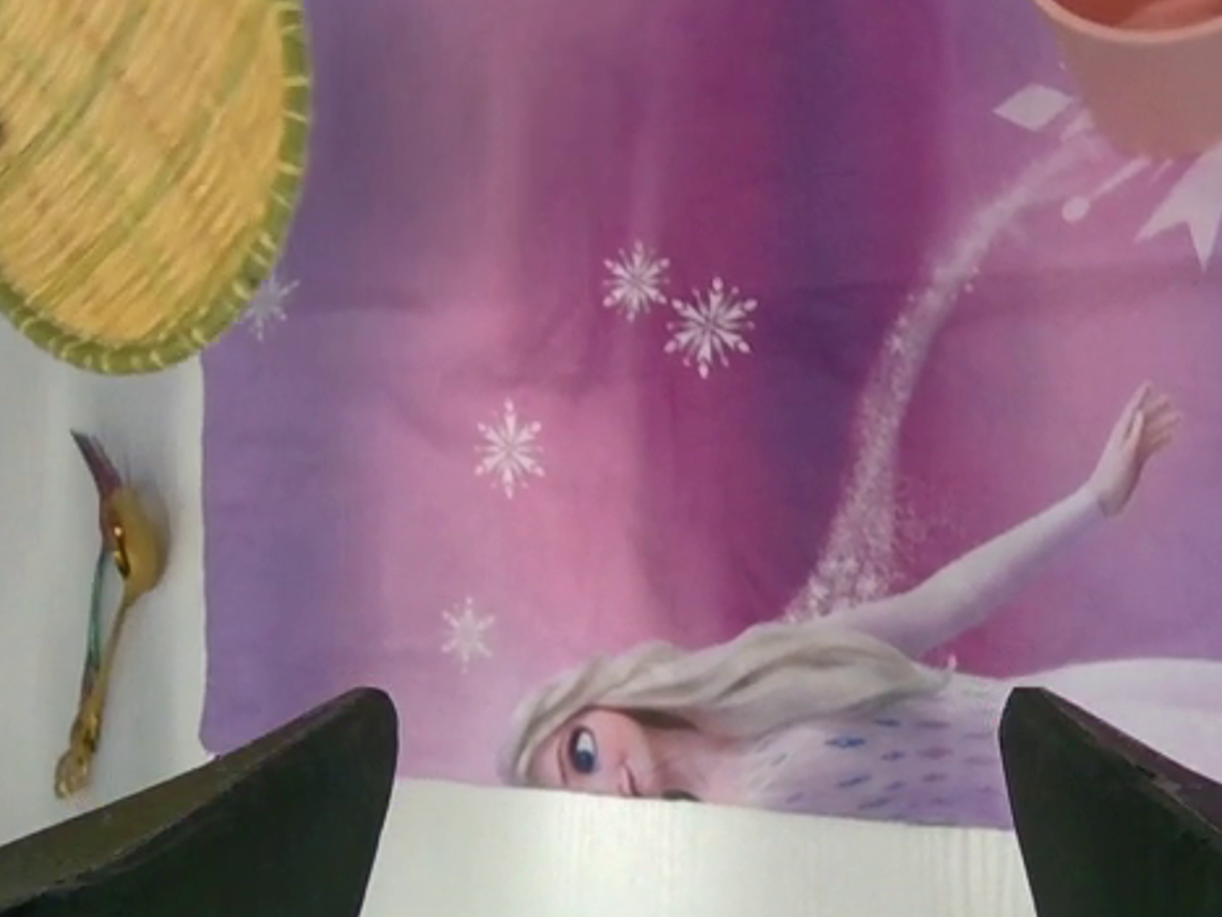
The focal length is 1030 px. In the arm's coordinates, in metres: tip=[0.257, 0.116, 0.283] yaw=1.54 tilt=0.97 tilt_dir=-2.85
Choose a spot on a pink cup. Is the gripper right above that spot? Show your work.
Pink cup: at (1210, 43)
Where the gripper would land: (989, 629)
Error right in the picture ~ 0.075 m
Error up in the picture ~ 0.155 m
Picture right, in the arm's axes = (cos(yaw), sin(yaw)) = (cos(1.54), sin(1.54)) = (0.031, 1.000)
Picture up, in the arm's axes = (-sin(yaw), cos(yaw)) = (-1.000, 0.031)
Move = error right * picture right + error up * picture up = 0.075 * (0.031, 1.000) + 0.155 * (-1.000, 0.031) = (-0.153, 0.080) m
Goal = tip + move = (0.257, 0.116) + (-0.153, 0.080) = (0.104, 0.196) m
Distance to move = sqrt((-0.153)**2 + 0.080**2) = 0.173 m
Lined up (within 0.02 m)? 0.173 >= 0.02, so no
